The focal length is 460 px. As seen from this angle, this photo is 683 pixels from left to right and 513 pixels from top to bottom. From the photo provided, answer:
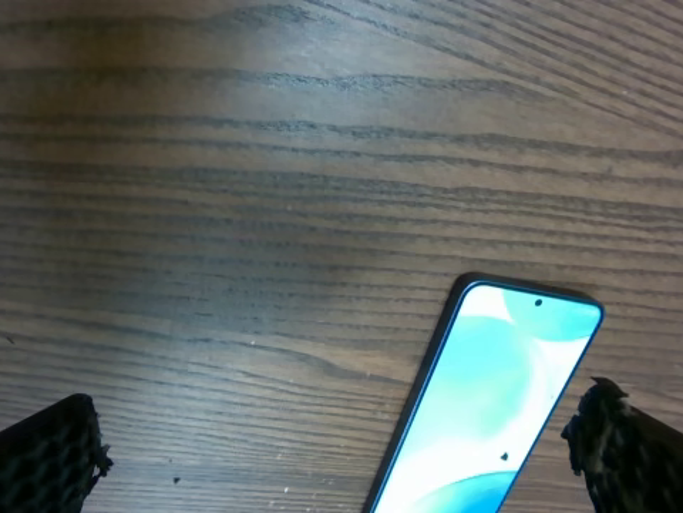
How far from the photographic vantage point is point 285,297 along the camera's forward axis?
0.184 meters

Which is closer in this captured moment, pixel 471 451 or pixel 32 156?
pixel 32 156

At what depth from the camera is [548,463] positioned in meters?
0.262

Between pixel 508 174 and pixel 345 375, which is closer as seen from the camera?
pixel 508 174

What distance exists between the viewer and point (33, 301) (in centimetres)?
16.1

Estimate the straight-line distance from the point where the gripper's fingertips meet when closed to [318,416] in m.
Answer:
0.124

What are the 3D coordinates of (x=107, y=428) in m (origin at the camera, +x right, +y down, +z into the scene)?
(-0.098, 0.072, 0.189)

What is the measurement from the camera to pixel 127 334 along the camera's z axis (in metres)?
0.175

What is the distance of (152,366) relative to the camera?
183 mm

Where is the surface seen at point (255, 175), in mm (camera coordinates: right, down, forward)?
(-31, -28, 163)

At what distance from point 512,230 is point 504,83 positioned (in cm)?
5.9

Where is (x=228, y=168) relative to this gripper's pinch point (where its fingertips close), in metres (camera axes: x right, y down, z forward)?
(-0.035, -0.064, 0.065)

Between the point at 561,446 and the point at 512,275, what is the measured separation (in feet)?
0.397

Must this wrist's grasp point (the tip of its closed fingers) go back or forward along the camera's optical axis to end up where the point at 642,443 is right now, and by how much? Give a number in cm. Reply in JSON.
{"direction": "back", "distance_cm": 1.8}

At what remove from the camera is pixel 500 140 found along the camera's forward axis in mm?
179

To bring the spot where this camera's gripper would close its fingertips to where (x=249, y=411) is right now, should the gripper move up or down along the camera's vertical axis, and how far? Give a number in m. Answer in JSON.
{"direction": "down", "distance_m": 0.034}

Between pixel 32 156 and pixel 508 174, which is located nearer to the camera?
pixel 32 156

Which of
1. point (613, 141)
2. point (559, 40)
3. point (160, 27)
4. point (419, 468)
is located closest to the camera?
point (160, 27)

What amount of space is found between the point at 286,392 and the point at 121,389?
6.8cm

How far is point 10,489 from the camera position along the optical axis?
0.066 metres

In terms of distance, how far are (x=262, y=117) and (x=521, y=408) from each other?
0.181 m

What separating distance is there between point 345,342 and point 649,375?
0.174 metres

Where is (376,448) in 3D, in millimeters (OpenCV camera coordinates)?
(17, 94, 228)

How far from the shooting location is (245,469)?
0.214 metres

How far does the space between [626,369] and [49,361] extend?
0.895 ft

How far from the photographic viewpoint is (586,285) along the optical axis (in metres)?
0.217

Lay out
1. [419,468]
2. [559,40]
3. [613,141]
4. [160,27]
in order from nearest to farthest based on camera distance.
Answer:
[160,27]
[559,40]
[613,141]
[419,468]
